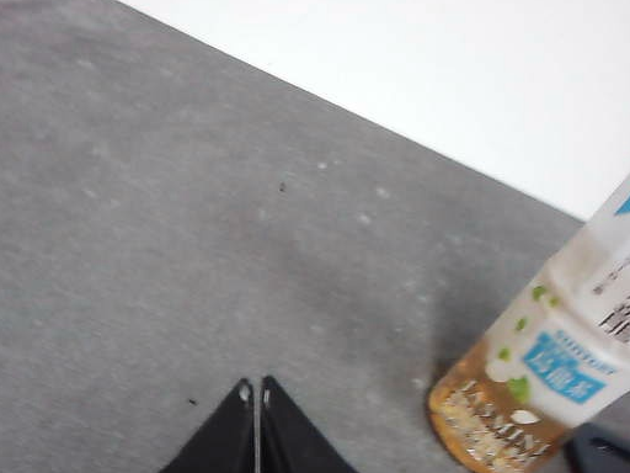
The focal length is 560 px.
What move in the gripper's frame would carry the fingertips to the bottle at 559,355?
Right 5.3 inches / down 2.2 inches / forward 4.5 inches

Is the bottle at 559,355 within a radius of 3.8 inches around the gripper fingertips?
Nope

